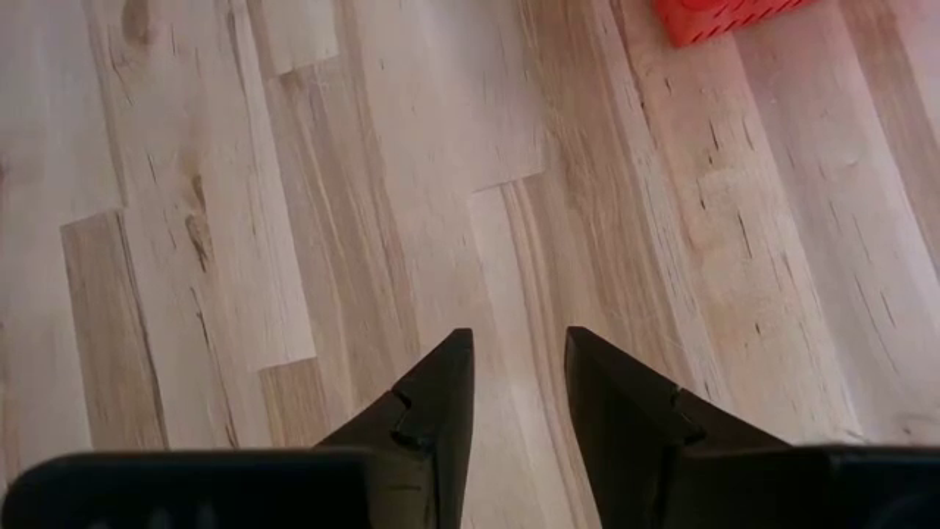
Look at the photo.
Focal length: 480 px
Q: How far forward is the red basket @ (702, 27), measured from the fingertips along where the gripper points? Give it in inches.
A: 4.7
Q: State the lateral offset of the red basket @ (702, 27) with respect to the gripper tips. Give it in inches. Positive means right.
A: +3.1
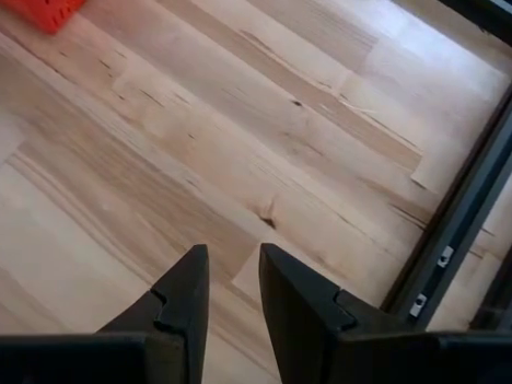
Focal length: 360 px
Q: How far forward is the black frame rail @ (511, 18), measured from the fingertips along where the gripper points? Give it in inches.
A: 8.1
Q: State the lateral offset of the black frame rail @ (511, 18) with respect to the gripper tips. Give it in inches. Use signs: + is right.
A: +8.8
